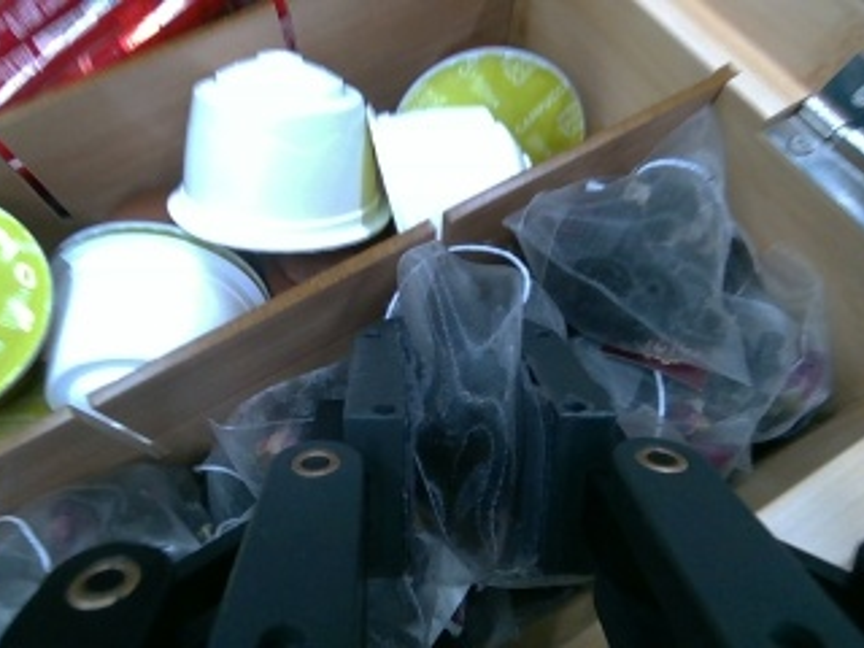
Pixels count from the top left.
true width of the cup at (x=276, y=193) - 4.1 centimetres
